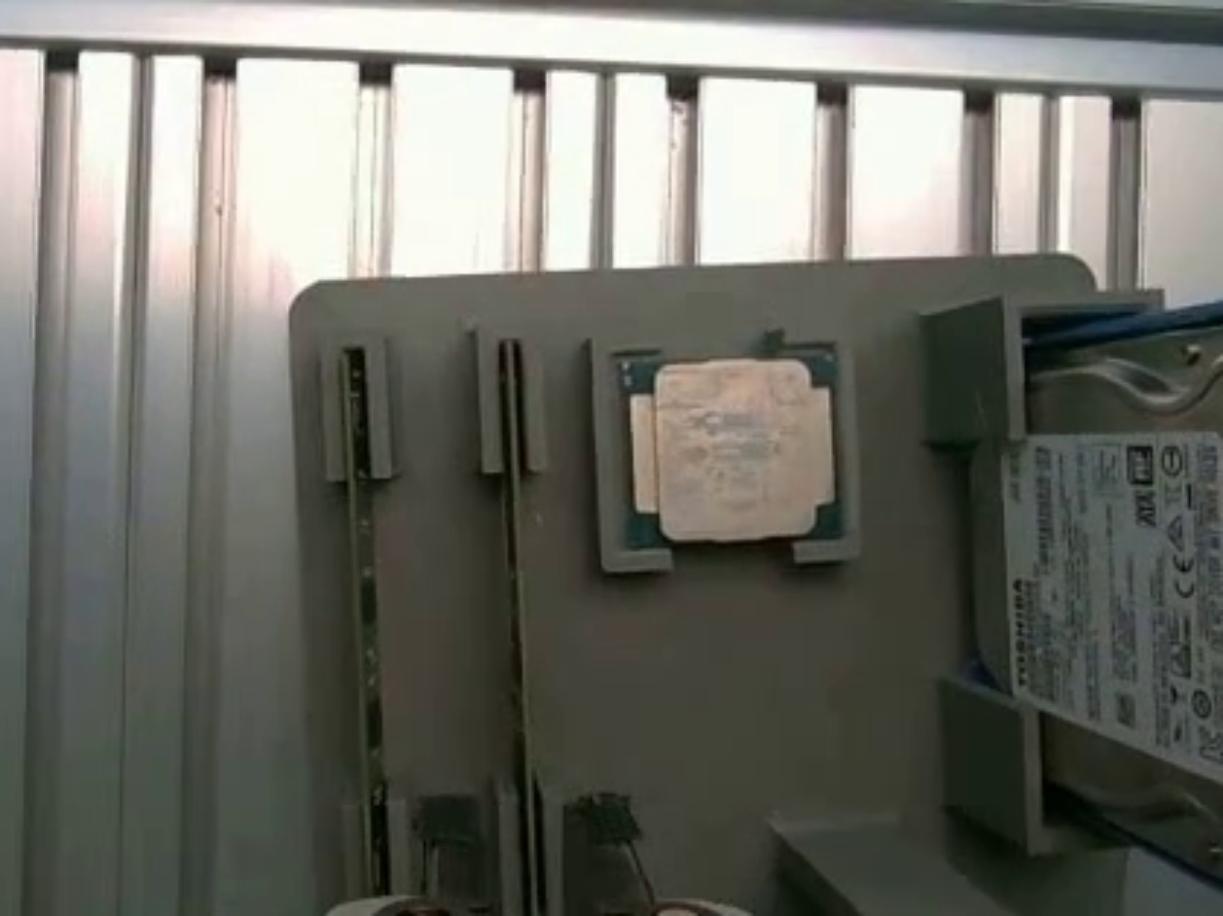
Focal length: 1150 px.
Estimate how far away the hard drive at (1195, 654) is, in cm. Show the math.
Real size ≈ 10.2 cm
Edge pixels: (1195, 313), (1195, 867)
Apparent size = 867 − 313 = 554 px
Distance = focal length × real size ÷ apparent size = 1150 × 10.2 ÷ 554 = 21.2 cm
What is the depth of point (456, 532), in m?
0.29
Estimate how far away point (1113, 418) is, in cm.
22.7
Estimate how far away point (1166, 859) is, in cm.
22.4
